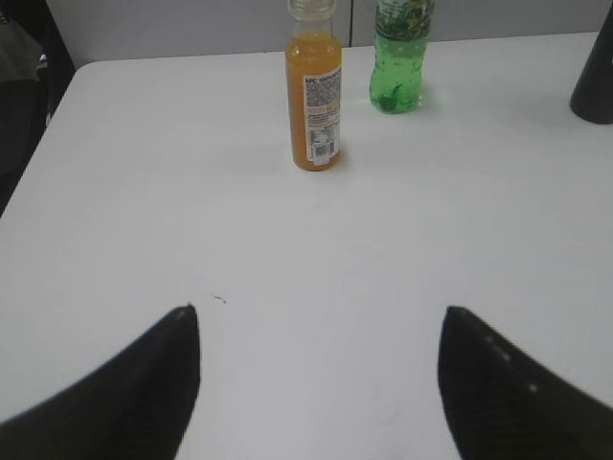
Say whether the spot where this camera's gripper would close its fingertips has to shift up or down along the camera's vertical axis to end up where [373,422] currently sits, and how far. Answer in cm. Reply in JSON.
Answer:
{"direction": "down", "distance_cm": 11.1}

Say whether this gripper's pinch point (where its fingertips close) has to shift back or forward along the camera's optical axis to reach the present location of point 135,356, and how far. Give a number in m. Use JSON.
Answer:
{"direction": "back", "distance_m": 0.028}

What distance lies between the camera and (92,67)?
2.120 feet

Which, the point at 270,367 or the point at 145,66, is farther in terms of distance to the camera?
the point at 145,66

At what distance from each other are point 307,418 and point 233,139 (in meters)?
0.327

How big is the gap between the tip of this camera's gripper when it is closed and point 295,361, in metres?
0.254

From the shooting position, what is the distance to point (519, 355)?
0.303 ft

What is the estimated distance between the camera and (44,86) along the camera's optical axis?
0.710 m

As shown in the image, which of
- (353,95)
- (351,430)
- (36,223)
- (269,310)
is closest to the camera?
(351,430)

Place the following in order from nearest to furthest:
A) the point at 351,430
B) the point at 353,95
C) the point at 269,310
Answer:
the point at 351,430, the point at 269,310, the point at 353,95

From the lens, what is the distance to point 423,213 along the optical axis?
0.463 meters

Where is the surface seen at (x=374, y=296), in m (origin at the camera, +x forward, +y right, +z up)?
(0.399, 0.055, -0.068)

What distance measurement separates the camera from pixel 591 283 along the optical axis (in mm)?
401

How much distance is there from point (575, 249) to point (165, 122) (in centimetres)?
45.8

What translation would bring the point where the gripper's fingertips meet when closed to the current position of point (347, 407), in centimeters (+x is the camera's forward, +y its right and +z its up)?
(21.8, 2.5, -10.4)

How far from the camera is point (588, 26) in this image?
27.15 inches

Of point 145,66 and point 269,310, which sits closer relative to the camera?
point 269,310

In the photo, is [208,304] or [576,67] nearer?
[208,304]

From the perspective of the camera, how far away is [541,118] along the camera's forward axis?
0.562 meters

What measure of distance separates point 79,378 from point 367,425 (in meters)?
0.214

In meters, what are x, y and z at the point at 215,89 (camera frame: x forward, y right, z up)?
(0.616, -0.122, 0.166)

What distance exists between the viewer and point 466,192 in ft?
1.580

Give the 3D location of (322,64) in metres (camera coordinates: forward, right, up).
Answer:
(0.415, 0.011, 0.133)

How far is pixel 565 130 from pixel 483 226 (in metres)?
0.194

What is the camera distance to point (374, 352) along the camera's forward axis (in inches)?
14.40

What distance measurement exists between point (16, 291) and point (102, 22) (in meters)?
0.393

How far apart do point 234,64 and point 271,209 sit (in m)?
0.285
